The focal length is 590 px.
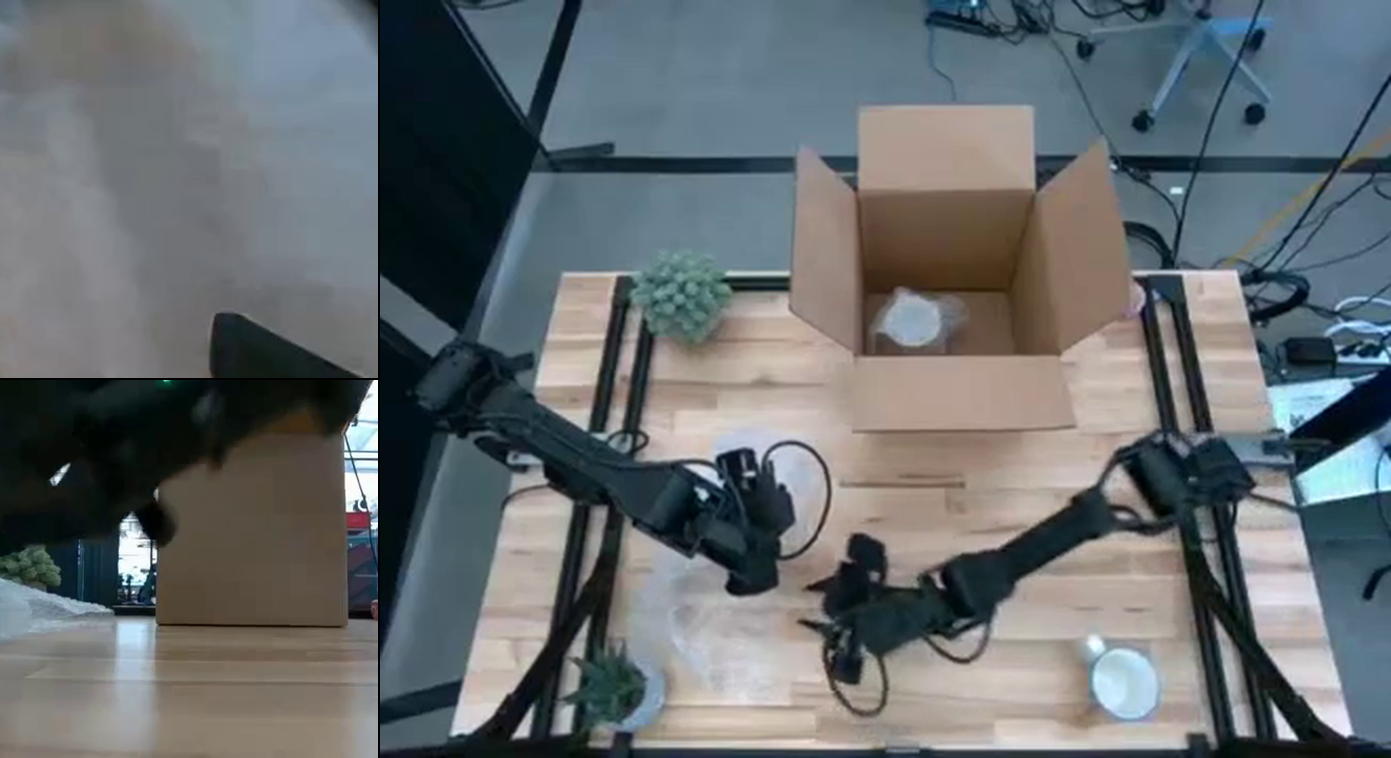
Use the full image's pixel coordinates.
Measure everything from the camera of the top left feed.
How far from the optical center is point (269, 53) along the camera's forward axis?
0.318m

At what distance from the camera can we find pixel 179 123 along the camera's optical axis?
0.882 ft

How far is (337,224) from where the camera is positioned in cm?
23.1

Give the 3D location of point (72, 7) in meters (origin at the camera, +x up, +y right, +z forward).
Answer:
(0.106, -0.069, 0.344)

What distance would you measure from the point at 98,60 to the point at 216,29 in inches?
2.73

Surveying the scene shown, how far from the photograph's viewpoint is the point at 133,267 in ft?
0.674

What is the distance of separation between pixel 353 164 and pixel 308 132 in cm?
2.5

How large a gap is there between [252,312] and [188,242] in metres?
0.036

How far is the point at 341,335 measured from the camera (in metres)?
0.194

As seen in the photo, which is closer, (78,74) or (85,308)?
(85,308)

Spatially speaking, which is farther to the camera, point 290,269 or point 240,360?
point 290,269

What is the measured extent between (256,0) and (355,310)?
0.214 meters

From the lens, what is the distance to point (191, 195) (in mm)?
236

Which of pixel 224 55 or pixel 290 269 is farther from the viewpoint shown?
pixel 224 55

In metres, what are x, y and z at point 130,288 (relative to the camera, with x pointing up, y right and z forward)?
(-0.034, -0.020, 0.198)

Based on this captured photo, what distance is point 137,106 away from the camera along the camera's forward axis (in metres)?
0.276

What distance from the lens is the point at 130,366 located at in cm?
17.6
